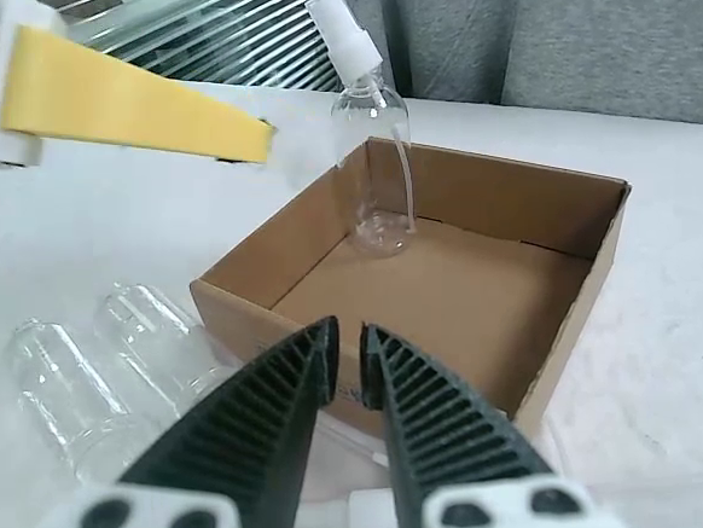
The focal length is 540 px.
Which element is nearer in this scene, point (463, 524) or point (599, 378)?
point (463, 524)

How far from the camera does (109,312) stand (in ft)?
1.060

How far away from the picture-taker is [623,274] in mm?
291

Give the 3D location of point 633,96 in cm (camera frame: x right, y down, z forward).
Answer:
(21.2, -12.6, 40.0)

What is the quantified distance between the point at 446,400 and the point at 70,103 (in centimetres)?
11.2

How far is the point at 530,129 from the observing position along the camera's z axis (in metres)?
0.423

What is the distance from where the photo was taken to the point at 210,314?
0.848 feet

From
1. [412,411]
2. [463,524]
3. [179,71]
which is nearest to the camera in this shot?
[463,524]

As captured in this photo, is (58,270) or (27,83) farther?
(58,270)

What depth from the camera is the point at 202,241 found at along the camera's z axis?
369mm

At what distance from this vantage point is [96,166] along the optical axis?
475 millimetres

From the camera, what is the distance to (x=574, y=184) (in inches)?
10.53

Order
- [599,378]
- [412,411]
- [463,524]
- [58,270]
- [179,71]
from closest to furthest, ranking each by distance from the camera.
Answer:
1. [463,524]
2. [412,411]
3. [599,378]
4. [58,270]
5. [179,71]

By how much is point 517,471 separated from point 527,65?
408mm

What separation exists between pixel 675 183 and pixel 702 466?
20.4 centimetres

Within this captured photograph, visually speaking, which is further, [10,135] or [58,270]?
[58,270]

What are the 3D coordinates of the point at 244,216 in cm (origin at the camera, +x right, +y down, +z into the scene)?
(-7.5, -3.3, 38.5)

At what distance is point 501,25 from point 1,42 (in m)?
0.394

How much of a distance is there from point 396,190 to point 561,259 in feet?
0.337

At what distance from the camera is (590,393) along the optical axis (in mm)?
240

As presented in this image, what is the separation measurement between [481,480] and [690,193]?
0.327m

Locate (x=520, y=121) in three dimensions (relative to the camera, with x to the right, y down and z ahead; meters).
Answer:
(0.137, -0.116, 0.437)

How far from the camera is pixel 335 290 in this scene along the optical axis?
1.025 feet
